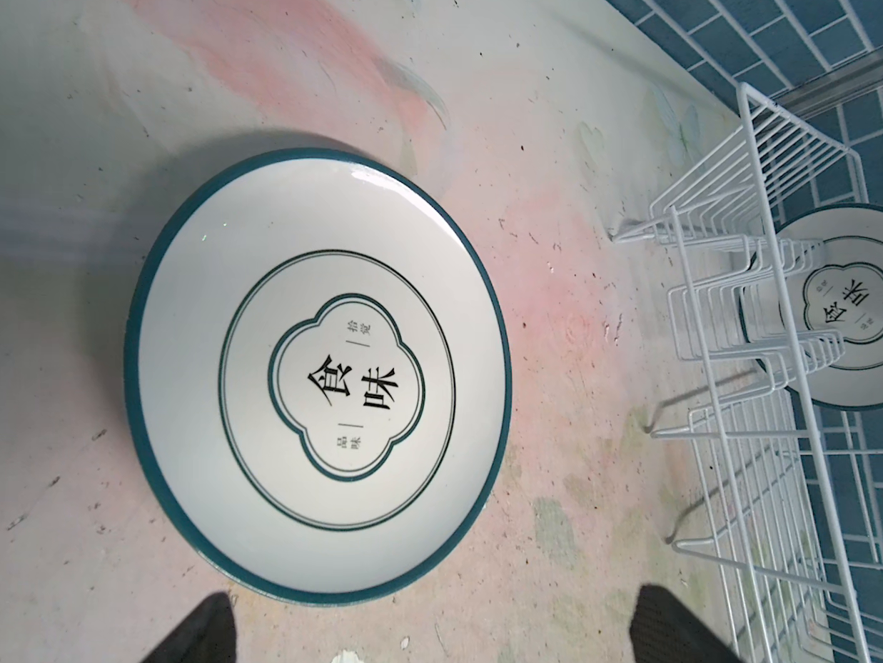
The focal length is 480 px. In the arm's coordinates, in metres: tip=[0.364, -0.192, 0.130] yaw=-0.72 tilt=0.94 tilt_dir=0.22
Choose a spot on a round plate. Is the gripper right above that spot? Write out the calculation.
Round plate: at (316, 347)
Going straight down, the gripper lands at: (232, 539)
Gap right in the picture ≈ 0.030 m
Gap up in the picture ≈ 0.072 m
Picture right, in the arm's axes = (cos(yaw), sin(yaw)) = (cos(-0.72), sin(-0.72)) = (0.752, -0.659)
Picture up, in the arm's axes = (-sin(yaw), cos(yaw)) = (0.659, 0.752)
Move = gap right × picture right + gap up × picture up = 0.030 × (0.752, -0.659) + 0.072 × (0.659, 0.752) = (0.070, 0.034) m
New position = tip + move = (0.364, -0.192) + (0.070, 0.034) = (0.434, -0.158) m
Distance to move = √(0.070² + 0.034²) = 0.078 m
Lined up (within 0.02 m)? 0.078 ≥ 0.02, so no
